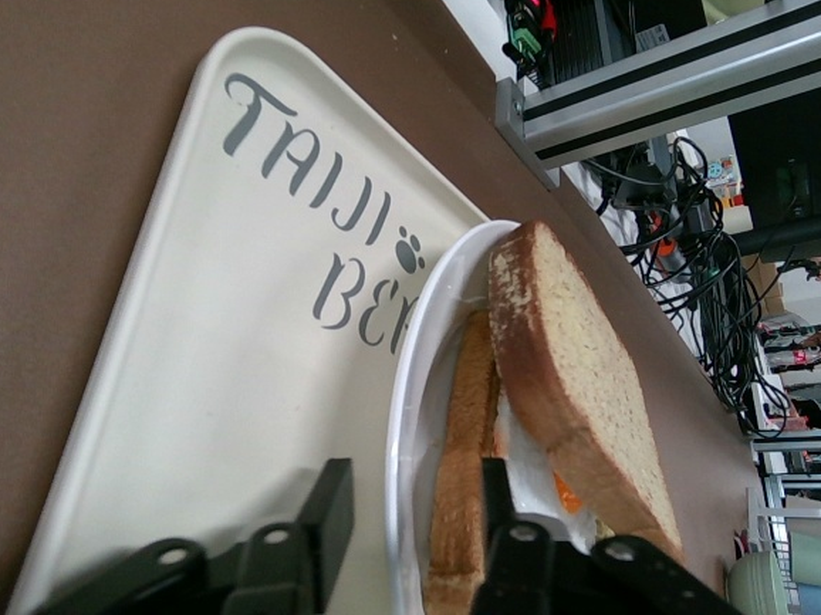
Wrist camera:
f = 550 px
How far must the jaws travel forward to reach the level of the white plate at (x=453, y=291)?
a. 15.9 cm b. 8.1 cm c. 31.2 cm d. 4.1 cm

d.

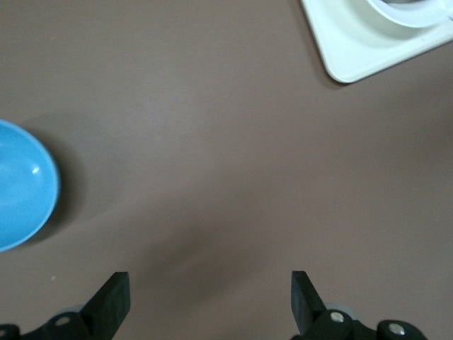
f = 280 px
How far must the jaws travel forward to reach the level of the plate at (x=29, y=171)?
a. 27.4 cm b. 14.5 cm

b.

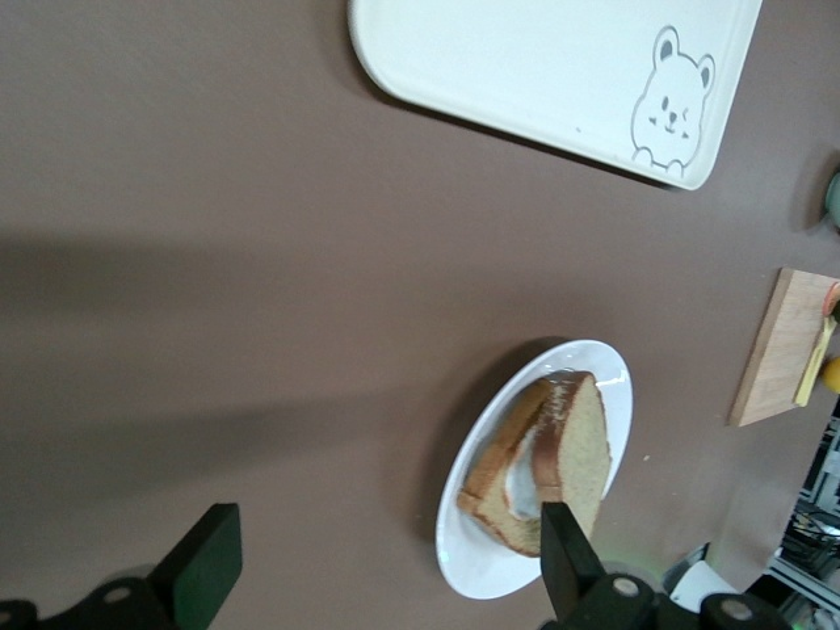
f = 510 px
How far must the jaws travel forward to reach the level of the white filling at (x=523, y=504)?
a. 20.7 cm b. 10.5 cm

a.

